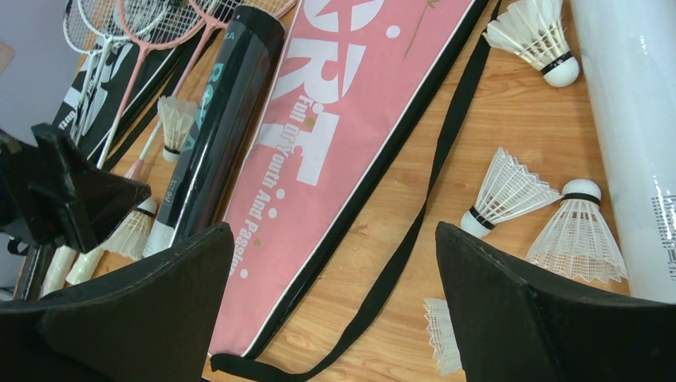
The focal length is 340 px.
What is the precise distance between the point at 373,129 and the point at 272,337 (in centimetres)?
24.9

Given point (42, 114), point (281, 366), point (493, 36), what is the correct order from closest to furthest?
point (493, 36) → point (281, 366) → point (42, 114)

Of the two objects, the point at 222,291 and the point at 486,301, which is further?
the point at 222,291

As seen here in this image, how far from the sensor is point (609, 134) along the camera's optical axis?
0.860 ft

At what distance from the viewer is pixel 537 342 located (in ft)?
0.243

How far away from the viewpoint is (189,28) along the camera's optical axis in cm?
49.3

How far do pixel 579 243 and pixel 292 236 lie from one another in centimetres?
26.2

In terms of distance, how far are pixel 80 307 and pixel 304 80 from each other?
0.369m

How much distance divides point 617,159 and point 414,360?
0.238 m

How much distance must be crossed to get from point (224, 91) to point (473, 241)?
0.351 metres

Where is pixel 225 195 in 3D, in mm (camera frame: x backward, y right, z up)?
(-426, -136, -8)

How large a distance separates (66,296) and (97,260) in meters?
0.521

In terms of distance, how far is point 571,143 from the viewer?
301 millimetres

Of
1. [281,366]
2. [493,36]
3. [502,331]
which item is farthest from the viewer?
[281,366]

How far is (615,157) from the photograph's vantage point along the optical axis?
0.256 metres

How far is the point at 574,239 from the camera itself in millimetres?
258

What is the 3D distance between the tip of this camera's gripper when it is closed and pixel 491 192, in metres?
0.196

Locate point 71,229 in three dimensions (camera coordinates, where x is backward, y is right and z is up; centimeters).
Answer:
(-25.1, -19.5, -3.0)

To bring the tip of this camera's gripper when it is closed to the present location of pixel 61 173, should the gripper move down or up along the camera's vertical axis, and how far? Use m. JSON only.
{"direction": "up", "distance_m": 0.028}

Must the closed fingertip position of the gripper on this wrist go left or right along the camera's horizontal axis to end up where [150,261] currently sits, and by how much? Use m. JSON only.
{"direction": "left", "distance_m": 0.047}

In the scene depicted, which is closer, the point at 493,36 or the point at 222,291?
the point at 222,291

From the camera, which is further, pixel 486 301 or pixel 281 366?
pixel 281 366

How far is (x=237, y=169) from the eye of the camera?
42.6 cm

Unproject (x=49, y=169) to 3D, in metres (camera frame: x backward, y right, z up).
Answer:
(-0.232, -0.196, 0.013)

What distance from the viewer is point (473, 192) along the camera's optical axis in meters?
0.325

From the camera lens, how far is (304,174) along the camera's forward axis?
37.9 centimetres

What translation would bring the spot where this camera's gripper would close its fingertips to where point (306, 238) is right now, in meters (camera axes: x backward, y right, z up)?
(-0.221, -0.024, -0.035)
